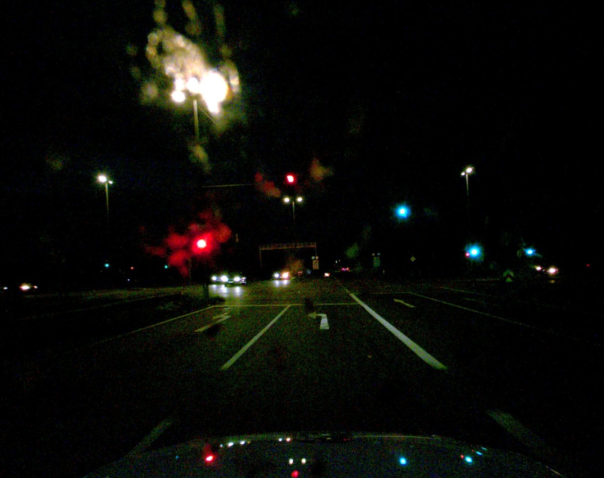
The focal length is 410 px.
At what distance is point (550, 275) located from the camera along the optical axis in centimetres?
4126

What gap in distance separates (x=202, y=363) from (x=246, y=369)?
38.7 inches

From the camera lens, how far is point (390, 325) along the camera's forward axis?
11.5 m

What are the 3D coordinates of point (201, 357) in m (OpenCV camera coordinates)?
(-1.88, 2.19, 7.64)

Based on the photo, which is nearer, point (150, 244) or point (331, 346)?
point (331, 346)

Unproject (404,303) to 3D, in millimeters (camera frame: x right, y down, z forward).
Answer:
(4627, 2865, 18491)

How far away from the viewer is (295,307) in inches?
696

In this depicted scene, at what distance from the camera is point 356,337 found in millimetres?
9435

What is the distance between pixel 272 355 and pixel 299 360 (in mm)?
696

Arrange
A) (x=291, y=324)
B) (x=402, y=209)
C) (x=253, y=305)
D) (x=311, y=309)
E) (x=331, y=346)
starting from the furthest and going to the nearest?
(x=402, y=209) > (x=253, y=305) > (x=311, y=309) > (x=291, y=324) > (x=331, y=346)

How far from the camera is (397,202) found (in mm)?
29826

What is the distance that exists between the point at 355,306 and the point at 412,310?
2842 mm

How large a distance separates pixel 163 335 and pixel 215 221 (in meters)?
12.9

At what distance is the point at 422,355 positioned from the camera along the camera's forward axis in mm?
7346

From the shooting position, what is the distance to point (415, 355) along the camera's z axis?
7.34 m

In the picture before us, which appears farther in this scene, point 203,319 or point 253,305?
point 253,305

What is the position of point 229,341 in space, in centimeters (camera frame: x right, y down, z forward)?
(-166, 230, 936)

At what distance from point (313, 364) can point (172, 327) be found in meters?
6.86

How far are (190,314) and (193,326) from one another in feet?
13.3

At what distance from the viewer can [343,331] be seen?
1062 cm

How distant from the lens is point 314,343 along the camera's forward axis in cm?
881

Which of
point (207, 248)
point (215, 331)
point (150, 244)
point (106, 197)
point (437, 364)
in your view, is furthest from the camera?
point (150, 244)

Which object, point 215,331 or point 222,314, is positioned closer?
point 215,331
